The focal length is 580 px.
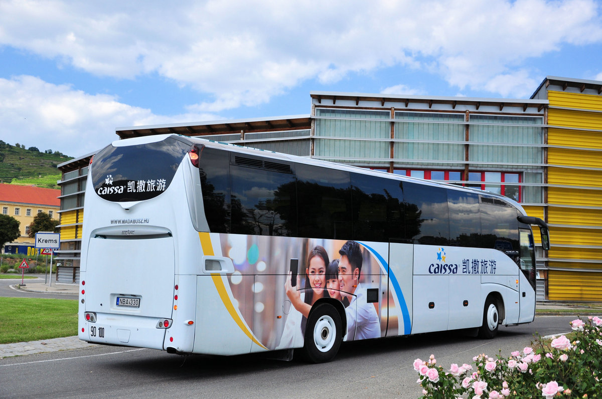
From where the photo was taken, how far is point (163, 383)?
8.09 m

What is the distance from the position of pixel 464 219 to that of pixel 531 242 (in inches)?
146

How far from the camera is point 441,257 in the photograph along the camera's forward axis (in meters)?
13.1

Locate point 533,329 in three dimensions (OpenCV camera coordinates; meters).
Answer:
(6.94, 3.89, 17.42)

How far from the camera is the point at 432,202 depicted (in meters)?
13.0

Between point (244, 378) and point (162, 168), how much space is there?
3345mm

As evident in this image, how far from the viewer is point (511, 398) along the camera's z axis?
4.39 meters

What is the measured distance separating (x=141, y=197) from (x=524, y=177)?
24287 mm

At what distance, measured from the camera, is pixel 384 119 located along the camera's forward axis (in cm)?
2845

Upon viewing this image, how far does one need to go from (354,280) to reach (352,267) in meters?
0.26

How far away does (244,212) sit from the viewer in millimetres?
8812

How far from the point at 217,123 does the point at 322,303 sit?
21599 millimetres

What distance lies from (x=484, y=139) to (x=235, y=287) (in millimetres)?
22925

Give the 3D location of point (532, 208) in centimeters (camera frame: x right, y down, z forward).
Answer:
(1141, 43, 2875)

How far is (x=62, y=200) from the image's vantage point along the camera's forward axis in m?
41.6

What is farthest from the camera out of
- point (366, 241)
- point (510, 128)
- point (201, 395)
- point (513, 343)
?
point (510, 128)

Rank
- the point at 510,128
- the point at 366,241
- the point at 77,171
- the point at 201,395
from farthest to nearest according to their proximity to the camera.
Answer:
1. the point at 77,171
2. the point at 510,128
3. the point at 366,241
4. the point at 201,395

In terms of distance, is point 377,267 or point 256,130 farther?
point 256,130

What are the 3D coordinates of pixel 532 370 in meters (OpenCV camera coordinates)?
(1.91, 1.41, 4.81)

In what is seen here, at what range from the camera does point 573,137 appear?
29141 millimetres

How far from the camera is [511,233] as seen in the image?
613 inches

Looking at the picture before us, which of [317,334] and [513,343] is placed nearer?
[317,334]
